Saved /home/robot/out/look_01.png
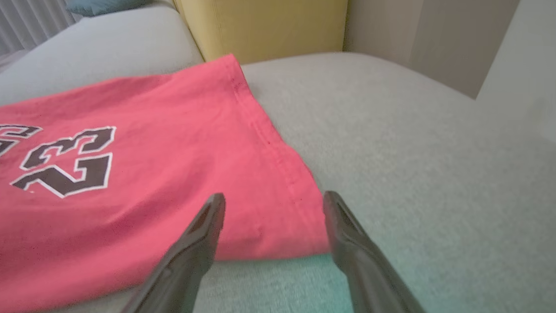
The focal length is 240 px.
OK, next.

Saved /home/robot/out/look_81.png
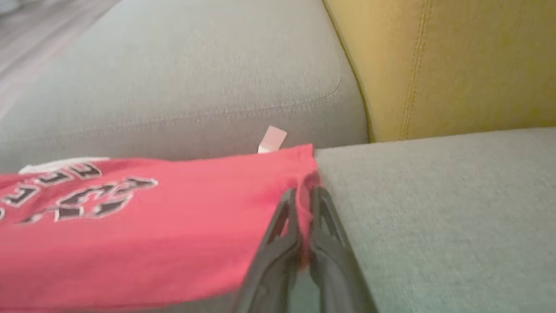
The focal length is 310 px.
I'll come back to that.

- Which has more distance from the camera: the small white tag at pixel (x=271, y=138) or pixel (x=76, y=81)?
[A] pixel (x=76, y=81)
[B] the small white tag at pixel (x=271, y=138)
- [A] pixel (x=76, y=81)
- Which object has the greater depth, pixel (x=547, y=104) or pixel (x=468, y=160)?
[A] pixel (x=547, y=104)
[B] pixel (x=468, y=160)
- [A] pixel (x=547, y=104)
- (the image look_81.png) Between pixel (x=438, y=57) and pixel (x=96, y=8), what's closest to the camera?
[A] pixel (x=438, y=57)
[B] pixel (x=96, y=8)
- [A] pixel (x=438, y=57)
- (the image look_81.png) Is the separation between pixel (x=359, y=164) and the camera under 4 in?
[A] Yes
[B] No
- [B] No
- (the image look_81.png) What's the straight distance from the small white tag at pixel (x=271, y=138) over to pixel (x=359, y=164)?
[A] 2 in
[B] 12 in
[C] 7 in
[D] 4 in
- [C] 7 in
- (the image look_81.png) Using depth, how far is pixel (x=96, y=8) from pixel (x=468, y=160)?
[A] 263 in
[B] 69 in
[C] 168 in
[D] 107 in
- [D] 107 in
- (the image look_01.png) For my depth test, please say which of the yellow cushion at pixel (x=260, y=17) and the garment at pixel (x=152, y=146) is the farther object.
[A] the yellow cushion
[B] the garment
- [A] the yellow cushion
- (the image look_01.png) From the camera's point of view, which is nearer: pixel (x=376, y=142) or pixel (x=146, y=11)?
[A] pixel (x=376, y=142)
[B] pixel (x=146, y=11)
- [A] pixel (x=376, y=142)
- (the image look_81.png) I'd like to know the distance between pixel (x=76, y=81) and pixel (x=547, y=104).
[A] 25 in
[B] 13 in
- [A] 25 in
